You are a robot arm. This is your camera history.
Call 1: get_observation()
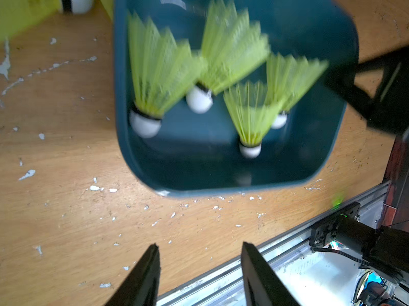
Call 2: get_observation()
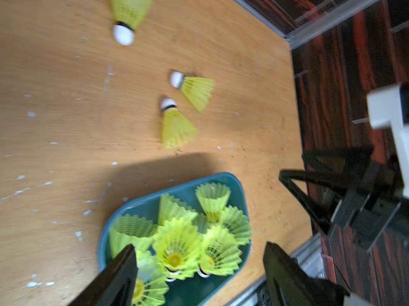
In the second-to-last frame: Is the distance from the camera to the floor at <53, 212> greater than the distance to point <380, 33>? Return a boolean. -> False
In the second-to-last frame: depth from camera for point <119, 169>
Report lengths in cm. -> 16.8 centimetres.
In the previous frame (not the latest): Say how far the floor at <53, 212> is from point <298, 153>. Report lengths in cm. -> 28.5 centimetres.
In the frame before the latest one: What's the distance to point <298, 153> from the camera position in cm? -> 24.0 centimetres.
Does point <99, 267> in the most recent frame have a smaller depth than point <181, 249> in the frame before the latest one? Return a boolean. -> True
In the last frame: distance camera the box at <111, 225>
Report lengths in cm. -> 19.0 centimetres.
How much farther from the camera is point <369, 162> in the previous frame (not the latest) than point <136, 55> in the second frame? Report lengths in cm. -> 18.7 centimetres.
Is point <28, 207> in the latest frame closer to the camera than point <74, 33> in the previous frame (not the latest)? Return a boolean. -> False
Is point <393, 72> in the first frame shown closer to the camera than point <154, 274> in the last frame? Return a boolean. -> True
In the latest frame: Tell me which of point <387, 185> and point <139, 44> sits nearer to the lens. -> Point <387, 185>.
